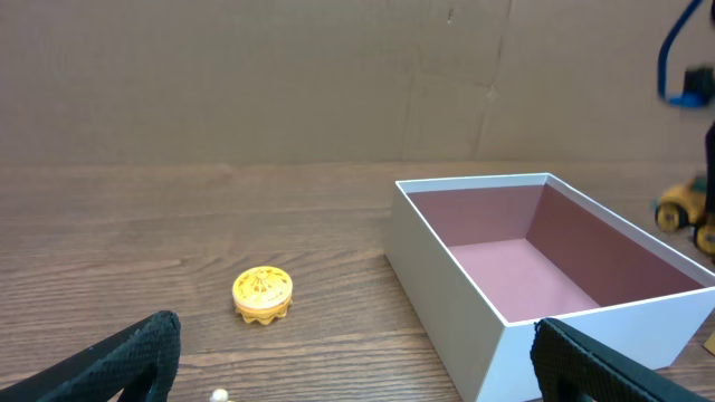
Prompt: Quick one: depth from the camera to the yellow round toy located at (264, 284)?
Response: 0.317 meters

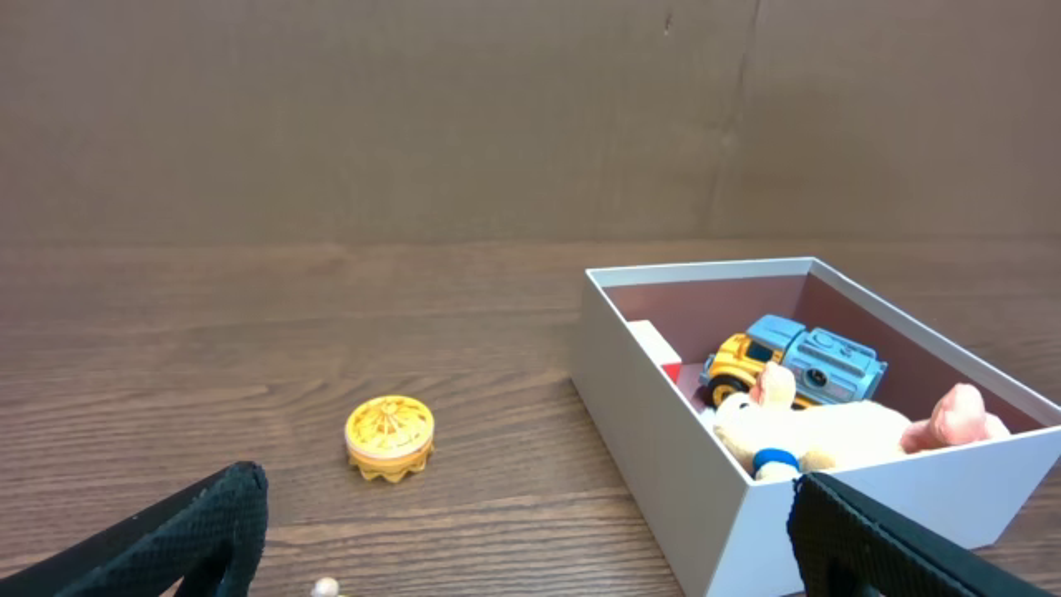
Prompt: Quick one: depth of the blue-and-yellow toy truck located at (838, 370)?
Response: 0.330 meters

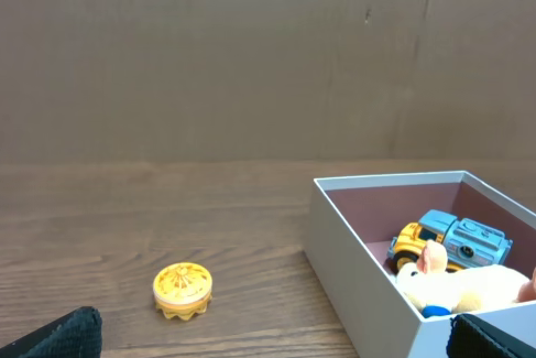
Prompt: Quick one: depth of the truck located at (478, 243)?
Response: 0.330 meters

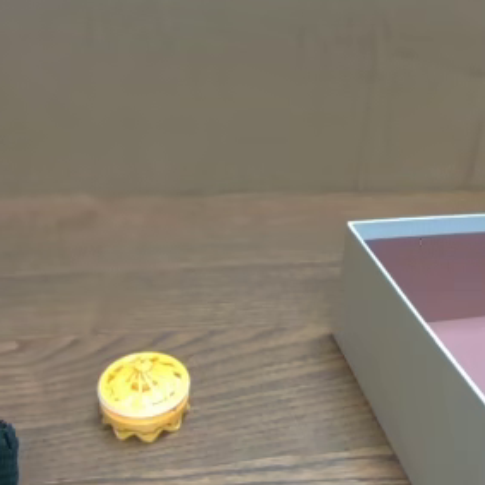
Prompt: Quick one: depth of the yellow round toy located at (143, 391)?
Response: 0.311 meters

